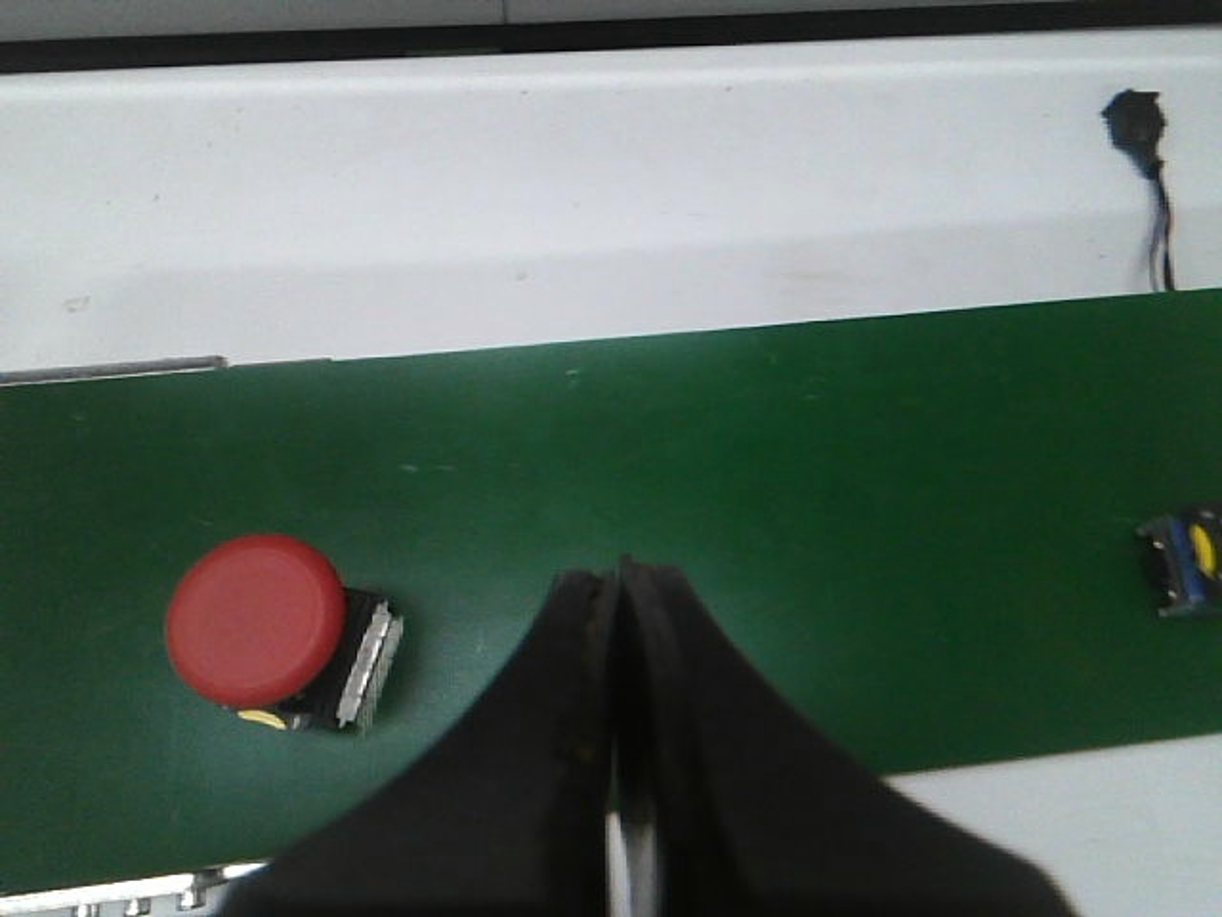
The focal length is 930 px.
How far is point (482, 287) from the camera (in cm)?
39.4
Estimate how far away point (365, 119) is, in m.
0.422
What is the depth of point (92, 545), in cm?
28.2
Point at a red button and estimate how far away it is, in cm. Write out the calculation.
Pixel: (256, 610)
Edge pixels: (168, 620), (342, 620)
Size in pixels = 342 - 168 = 174 px
Physical size ≈ 4.0 cm
Depth = focal length × physical size / size in pixels = 930 × 4.0 / 174 = 21.4 cm
